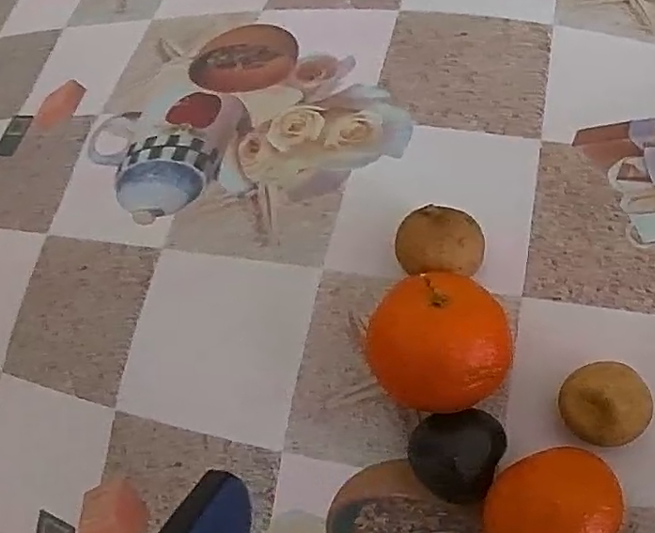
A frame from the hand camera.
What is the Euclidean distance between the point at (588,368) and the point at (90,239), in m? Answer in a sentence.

The real-world distance between the point at (588,368) and the point at (90,239) is approximately 0.195 m.

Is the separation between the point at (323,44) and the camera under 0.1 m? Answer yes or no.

No

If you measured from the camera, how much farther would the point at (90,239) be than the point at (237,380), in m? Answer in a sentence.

The additional distance from the camera to the point at (90,239), beyond the point at (237,380), is 0.041 m.

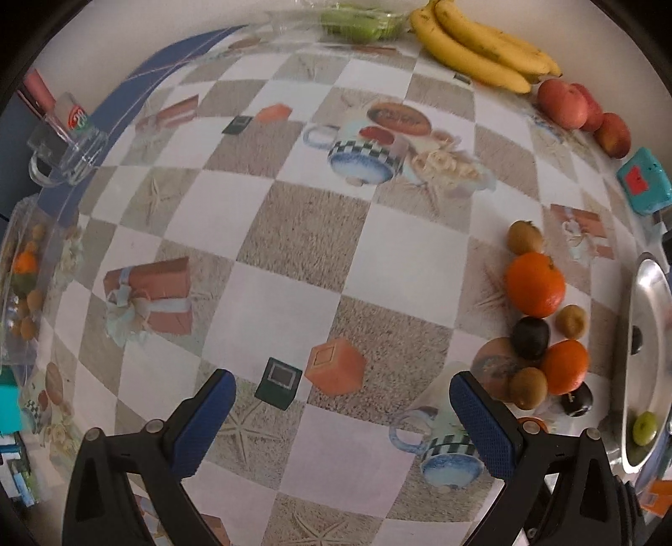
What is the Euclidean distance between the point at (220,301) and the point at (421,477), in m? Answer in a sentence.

The real-world distance between the point at (220,301) and the point at (421,477) is approximately 0.157 m.

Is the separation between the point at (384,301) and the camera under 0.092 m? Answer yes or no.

No

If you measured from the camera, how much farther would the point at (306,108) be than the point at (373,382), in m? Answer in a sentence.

The additional distance from the camera to the point at (306,108), beyond the point at (373,382), is 0.042 m.

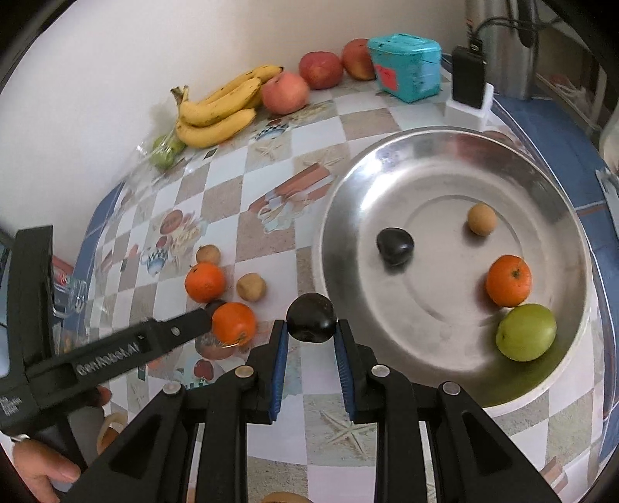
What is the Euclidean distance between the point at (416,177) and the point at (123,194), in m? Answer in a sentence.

The real-world distance between the point at (416,177) and the point at (123,194) is approximately 0.653 m.

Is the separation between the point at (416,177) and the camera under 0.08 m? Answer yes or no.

No

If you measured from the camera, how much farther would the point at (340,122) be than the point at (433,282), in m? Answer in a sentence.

The additional distance from the camera to the point at (340,122), beyond the point at (433,282), is 0.098 m.

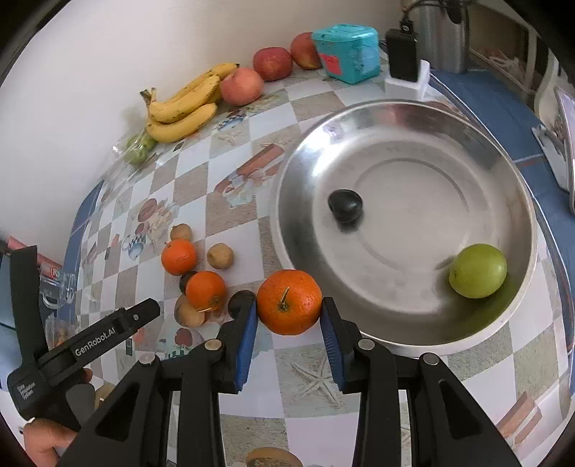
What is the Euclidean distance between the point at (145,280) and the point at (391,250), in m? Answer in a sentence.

The real-world distance between the point at (145,280) and the point at (391,250) is approximately 0.291 m.

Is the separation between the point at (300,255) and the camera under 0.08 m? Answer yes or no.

No

